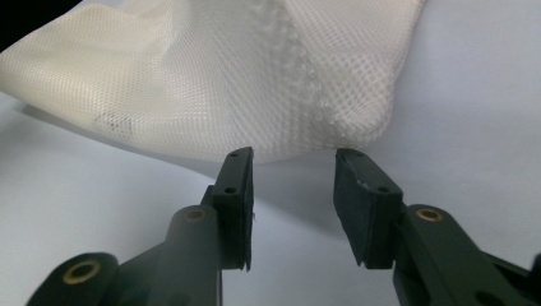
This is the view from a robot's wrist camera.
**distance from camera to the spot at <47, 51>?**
27.6 centimeters

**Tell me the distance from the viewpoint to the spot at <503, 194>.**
12.3 centimeters

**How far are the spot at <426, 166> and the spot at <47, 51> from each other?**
34.9 centimeters

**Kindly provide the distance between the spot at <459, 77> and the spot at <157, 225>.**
20.2 centimeters

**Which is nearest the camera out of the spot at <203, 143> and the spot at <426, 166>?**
the spot at <426, 166>

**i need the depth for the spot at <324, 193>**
14.7 centimeters

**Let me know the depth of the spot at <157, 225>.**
16.6 centimeters

